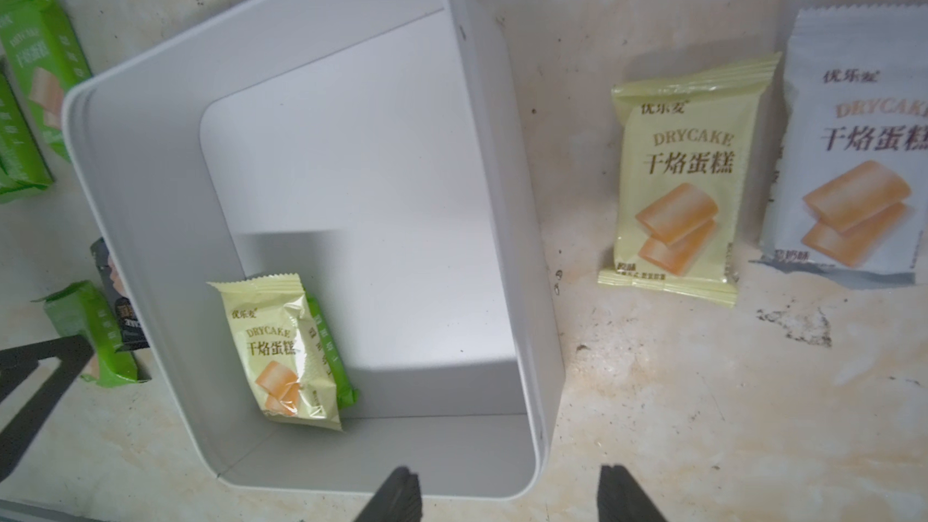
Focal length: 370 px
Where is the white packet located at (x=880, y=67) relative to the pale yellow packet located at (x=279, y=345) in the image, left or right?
Right.
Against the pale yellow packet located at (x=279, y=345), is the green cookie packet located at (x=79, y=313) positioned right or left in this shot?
Left.
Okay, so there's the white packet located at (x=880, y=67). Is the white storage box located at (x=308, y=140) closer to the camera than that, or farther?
Farther.
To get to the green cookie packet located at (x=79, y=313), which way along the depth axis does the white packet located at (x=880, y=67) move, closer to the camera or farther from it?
Farther.
